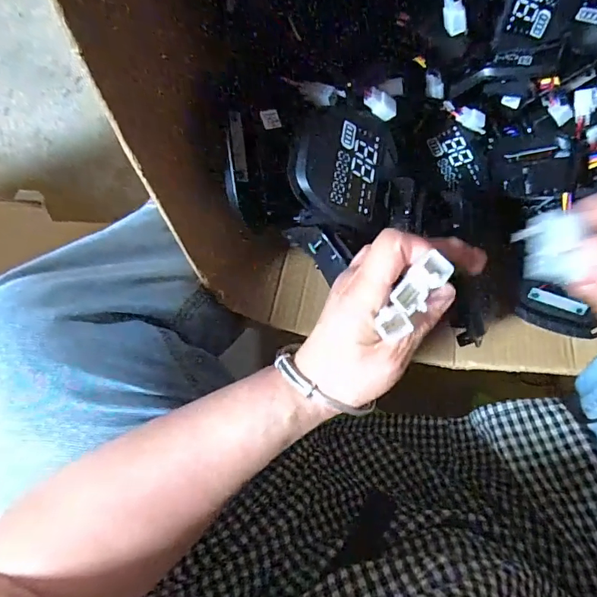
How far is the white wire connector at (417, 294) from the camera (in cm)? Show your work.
Edges: (443, 256), (382, 339)
Real size ≈ 5.8 cm
Apparent size = sqrt((443 - 382)^2 + (339 - 256)^2) = 103 px
Focal length ≈ 470 px
Depth = focal length * real size / apparent size = 470 * 5.8 / 103 = 26.5 cm
